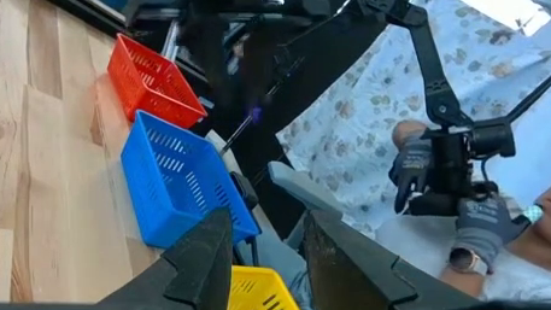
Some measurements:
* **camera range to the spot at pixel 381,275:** 6.9 cm
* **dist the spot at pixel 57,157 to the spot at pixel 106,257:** 11.7 cm
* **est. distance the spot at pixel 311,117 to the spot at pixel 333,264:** 237.2 cm
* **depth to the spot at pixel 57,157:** 35.2 cm
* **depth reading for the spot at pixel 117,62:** 56.0 cm
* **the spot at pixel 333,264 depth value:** 8.2 cm
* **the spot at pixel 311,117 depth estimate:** 243.2 cm
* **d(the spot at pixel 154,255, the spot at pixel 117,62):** 33.5 cm
